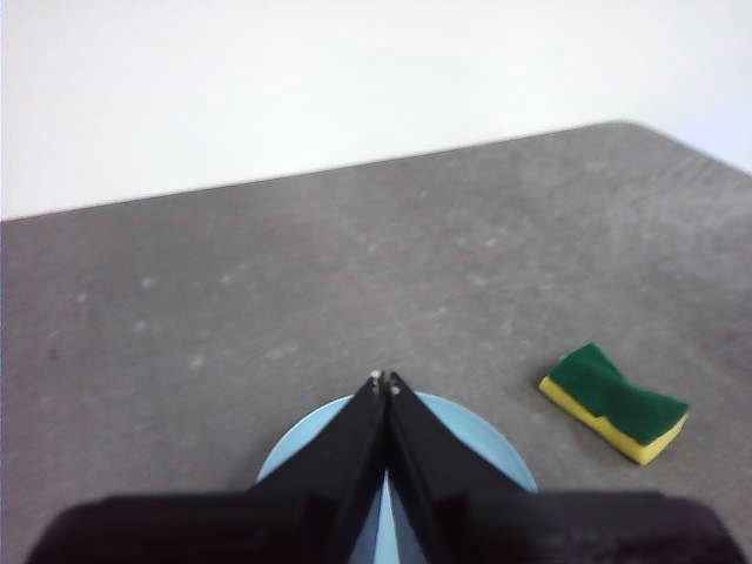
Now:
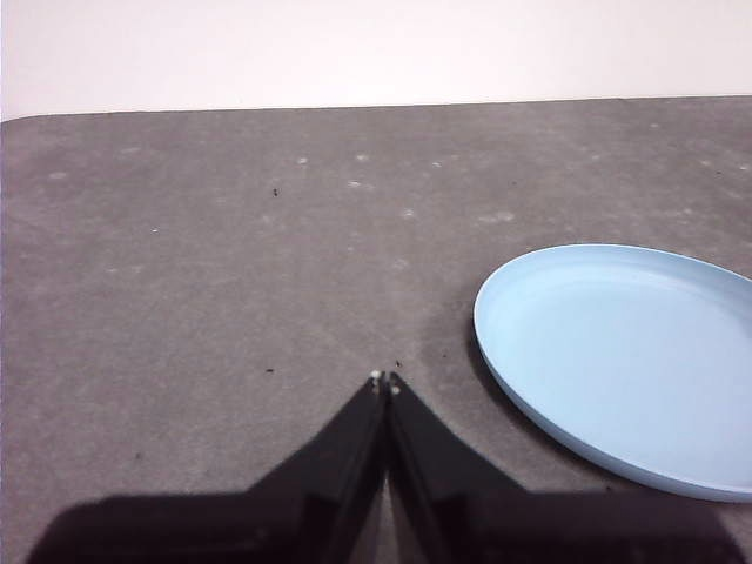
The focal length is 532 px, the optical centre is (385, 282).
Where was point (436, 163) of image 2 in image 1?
[225, 279]
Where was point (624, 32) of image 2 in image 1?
[391, 103]
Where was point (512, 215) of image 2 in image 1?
[297, 344]
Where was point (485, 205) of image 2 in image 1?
[272, 333]
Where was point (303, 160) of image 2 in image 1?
[83, 297]
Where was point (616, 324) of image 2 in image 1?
hidden
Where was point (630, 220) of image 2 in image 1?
[396, 331]
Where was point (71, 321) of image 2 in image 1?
out of view
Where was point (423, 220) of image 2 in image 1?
[212, 368]
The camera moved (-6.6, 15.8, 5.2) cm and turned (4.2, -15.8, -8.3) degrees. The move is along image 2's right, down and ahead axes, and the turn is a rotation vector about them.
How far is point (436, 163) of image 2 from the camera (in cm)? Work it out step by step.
Match in image 1: (225, 279)
Lens distortion: small
Without the rotation = (225, 279) rotated by (-4.2, 15.8, 8.3) degrees = (375, 306)
Disparity in y = 306 − 163 = 143 px
Pixels from centre = 306 − 282 = 24 px
Depth = (focal length × move down − pixels from centre × move ahead) ÷ disparity = (532 × 15.8 − 24 × 5.2) ÷ 143 = (8405.6 − 124.8) ÷ 143 = 8280.8 ÷ 143 = 57.9 cm
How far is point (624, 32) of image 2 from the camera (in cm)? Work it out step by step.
Match in image 1: (391, 103)
Lens distortion: small
Without the rotation = (391, 103) rotated by (-4.2, 15.8, 8.3) degrees = (564, 152)
Disparity in y = 152 − 32 = 120 px
Pixels from centre = 152 − 282 = -130 px
Depth = (focal length × move down − pixels from centre × move ahead) ÷ disparity = (532 × 15.8 − (-130) × 5.2) ÷ 120 = (8405.6 − (-676)) ÷ 120 = 9081.6 ÷ 120 = 75.7 cm
